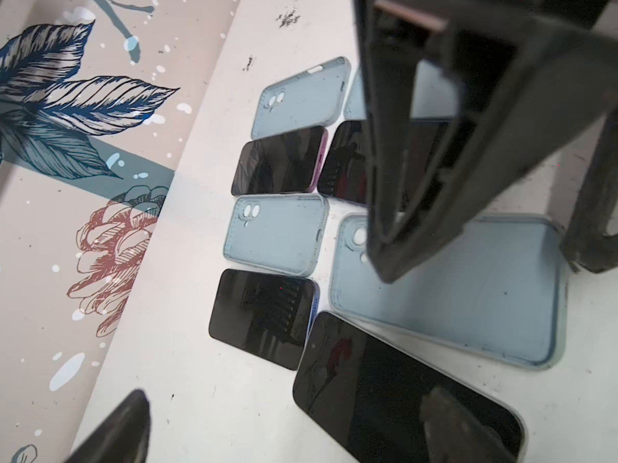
the empty pale blue translucent case at column 461, row 295 distance along gripper axis:
0.107m
the glossy black phone at column 381, row 402 sideways distance from gripper:
0.062m to the right
lateral correction for the empty pale blue translucent case at column 461, row 295:
Right
